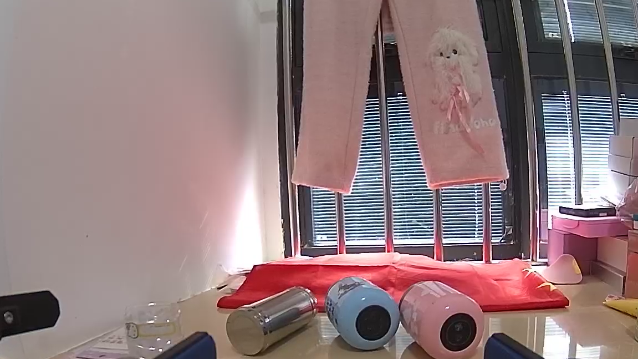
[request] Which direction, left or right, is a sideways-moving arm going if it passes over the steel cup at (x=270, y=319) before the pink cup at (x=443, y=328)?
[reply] right
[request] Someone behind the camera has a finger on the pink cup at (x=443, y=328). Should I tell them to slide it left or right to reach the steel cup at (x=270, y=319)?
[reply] left
